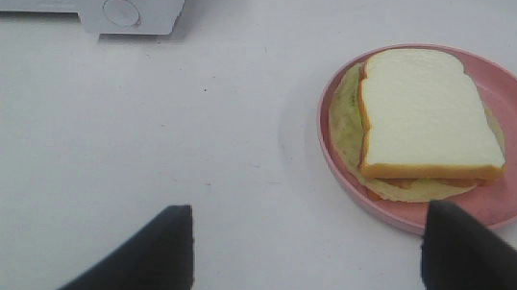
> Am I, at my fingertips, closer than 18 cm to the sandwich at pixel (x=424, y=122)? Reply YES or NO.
NO
